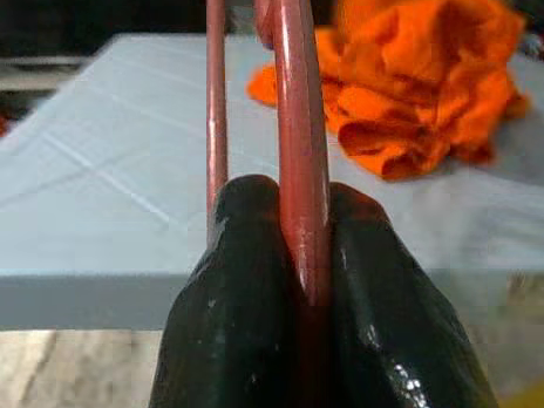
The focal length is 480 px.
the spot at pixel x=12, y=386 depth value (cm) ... 103.6
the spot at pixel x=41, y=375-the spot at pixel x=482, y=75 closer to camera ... spot at pixel x=482, y=75
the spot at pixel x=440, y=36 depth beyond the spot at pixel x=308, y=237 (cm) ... 31.8
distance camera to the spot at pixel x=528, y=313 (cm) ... 31.5
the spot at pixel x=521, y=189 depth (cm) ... 39.0
